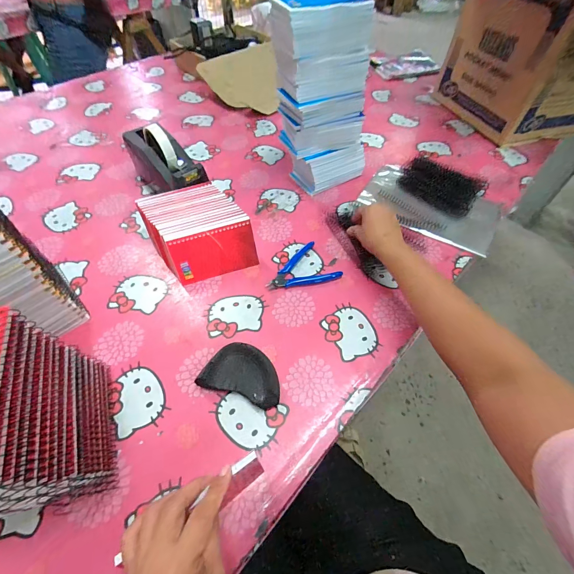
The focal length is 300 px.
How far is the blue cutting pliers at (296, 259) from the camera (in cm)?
49.9
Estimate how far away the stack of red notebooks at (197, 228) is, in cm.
50.7
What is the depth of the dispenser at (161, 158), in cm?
57.9
